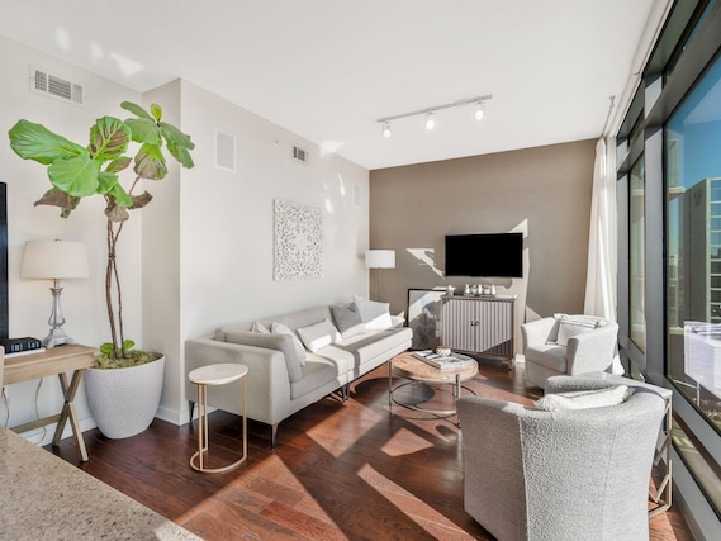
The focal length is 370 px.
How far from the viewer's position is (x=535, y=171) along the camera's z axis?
4.86m

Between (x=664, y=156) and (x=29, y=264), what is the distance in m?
4.53

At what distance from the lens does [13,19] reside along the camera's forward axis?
244cm

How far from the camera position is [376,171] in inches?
240

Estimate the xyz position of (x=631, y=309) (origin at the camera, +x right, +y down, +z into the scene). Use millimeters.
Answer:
(3054, 442, 4096)

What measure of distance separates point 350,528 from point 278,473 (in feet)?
2.27

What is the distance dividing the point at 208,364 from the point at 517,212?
4.18m

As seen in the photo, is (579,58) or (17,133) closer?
(17,133)

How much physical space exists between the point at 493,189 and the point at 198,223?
3825mm

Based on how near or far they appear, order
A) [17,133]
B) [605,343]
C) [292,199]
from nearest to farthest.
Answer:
[17,133], [605,343], [292,199]

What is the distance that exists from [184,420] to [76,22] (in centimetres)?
300

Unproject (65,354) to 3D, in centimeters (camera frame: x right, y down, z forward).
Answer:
(-194, 55, 249)

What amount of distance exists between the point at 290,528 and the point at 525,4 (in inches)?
128

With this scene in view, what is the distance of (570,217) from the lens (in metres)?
4.66

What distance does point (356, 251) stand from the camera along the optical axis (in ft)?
19.0

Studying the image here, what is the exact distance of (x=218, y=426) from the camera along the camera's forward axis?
314cm

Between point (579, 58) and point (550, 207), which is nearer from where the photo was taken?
point (579, 58)

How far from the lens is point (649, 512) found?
1.98m

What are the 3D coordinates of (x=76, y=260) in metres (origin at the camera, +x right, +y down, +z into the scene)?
(-1.99, -0.07, 2.66)

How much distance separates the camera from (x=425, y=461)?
252 cm

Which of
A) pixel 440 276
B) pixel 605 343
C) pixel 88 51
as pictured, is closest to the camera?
pixel 88 51

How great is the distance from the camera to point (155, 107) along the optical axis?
2781 mm
